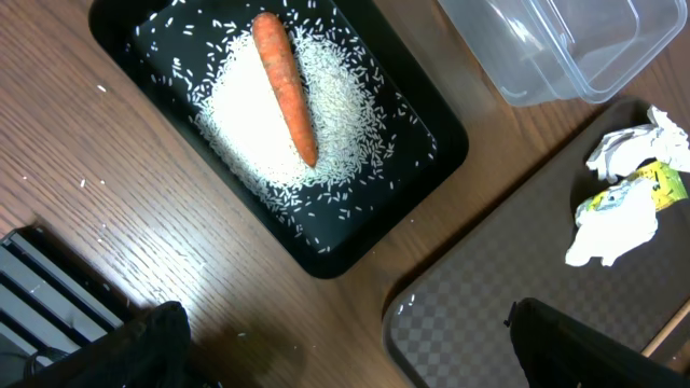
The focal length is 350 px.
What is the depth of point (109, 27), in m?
0.260
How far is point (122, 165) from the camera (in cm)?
28.3
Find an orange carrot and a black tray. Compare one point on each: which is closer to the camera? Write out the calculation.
Orange carrot: pixel (272, 42), depth ~ 28.0 cm
Black tray: pixel (435, 135), depth ~ 34.2 cm
Comparison: 28.0 < 34.2
Closer to the camera: orange carrot
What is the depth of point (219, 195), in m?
0.303
